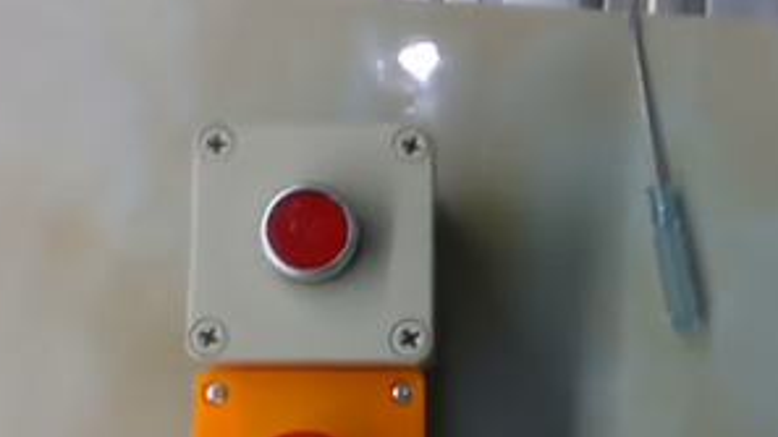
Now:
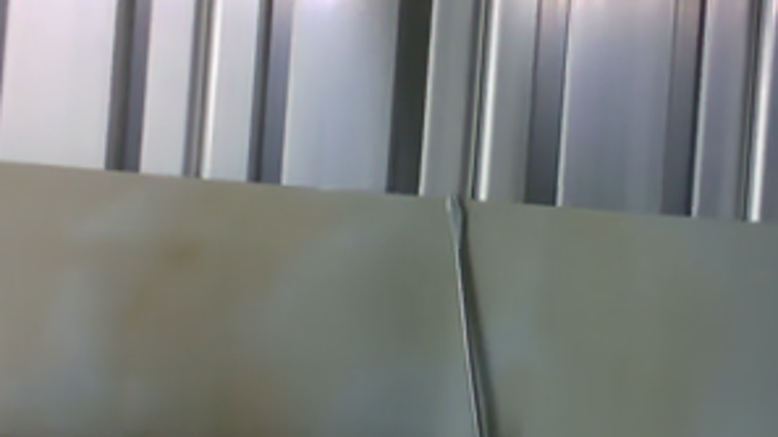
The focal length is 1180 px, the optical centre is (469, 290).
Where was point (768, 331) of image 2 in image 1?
out of view
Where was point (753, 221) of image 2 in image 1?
out of view
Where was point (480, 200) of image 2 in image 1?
[650, 12]
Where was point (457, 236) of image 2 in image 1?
[634, 41]
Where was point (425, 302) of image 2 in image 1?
[612, 86]
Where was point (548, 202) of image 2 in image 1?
[699, 16]
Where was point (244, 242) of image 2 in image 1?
[477, 44]
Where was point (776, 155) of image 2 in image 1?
out of view
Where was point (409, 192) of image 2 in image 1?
[596, 10]
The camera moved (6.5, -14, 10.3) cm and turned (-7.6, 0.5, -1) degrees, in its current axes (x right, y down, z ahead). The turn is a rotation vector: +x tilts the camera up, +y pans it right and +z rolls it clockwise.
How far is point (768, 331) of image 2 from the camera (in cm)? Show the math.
In image 1: out of view, so can't triangulate
Estimated depth: about 34.0 cm
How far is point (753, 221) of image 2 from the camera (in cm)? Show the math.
In image 1: out of view, so can't triangulate
Estimated depth: about 34.3 cm
